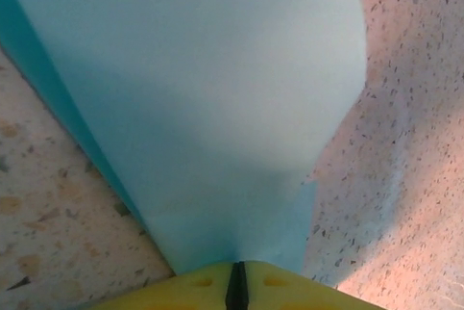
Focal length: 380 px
Q: Check whether the end effector's approach axis comes within 2.6 centimetres of the light-blue paper located at (x=191, y=39). Return JSON.
A: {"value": false}
